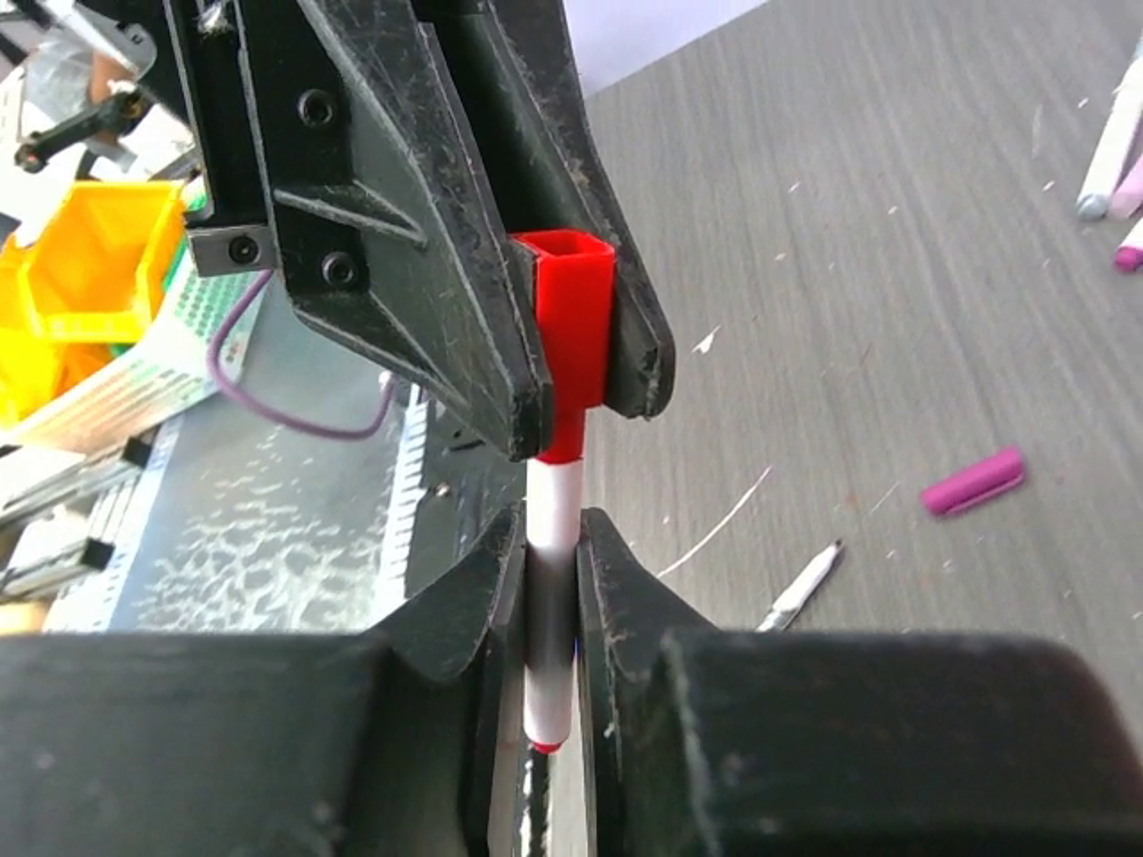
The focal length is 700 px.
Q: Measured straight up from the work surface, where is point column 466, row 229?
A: Its height is 27.0 cm.
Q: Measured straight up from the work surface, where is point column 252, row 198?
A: Its height is 27.1 cm.
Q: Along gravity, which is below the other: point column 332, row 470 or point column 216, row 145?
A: Point column 332, row 470 is lower.
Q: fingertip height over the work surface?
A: The drop is 20.6 cm.
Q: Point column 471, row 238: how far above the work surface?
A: It's 26.9 cm up.
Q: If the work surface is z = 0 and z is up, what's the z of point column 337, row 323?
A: Its height is 25.5 cm.
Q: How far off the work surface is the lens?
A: It's 32.1 cm up.
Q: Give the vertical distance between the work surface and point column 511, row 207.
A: It's 25.9 cm up.
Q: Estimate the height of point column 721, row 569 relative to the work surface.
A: It's 0.0 cm up.
